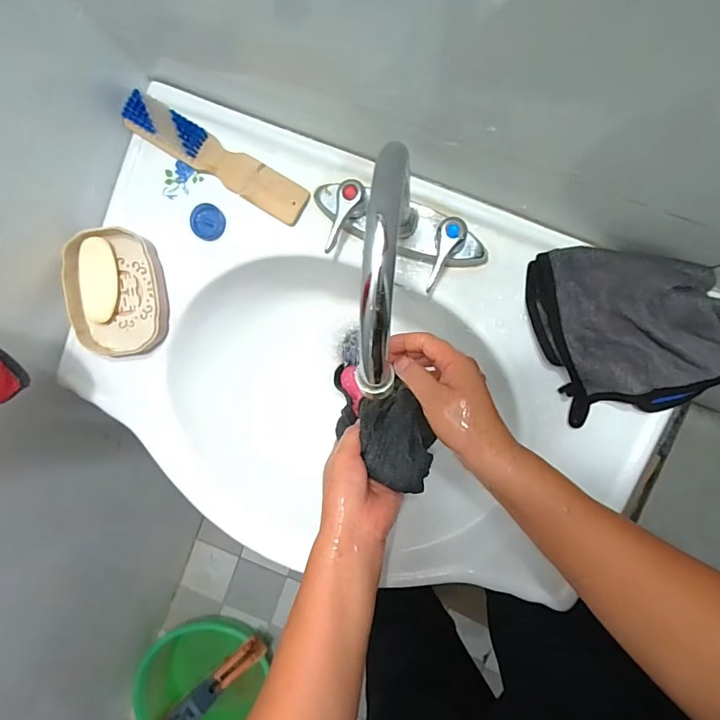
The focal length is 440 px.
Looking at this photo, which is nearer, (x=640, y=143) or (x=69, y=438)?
(x=640, y=143)

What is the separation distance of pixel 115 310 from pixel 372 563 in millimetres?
374

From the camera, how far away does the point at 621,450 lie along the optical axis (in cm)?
42.8

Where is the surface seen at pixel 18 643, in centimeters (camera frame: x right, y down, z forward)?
(-69.7, 58.0, 89.8)

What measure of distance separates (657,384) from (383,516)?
28.0 centimetres

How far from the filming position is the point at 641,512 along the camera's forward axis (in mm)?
1133

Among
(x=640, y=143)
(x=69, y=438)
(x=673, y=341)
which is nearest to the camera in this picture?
(x=673, y=341)

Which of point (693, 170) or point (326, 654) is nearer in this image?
point (326, 654)

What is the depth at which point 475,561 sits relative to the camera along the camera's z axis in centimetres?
45.9

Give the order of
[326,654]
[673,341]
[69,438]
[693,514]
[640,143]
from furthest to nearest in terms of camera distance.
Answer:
[693,514], [69,438], [640,143], [673,341], [326,654]

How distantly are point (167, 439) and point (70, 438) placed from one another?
19.4 centimetres

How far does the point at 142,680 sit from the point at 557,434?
1.34 metres

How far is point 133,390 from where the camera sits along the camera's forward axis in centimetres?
49.8

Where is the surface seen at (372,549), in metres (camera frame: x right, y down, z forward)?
(0.011, 0.155, 0.360)

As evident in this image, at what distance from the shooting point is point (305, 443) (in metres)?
0.58

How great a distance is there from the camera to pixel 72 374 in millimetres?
498

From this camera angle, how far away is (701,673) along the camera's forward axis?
26.1 cm

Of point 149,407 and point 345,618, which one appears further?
point 149,407

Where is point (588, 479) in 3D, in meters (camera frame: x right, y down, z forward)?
(0.224, 0.118, 0.431)

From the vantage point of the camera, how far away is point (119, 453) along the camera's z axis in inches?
27.73

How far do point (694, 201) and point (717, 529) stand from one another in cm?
105.6

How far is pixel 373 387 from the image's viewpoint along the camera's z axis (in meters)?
0.27
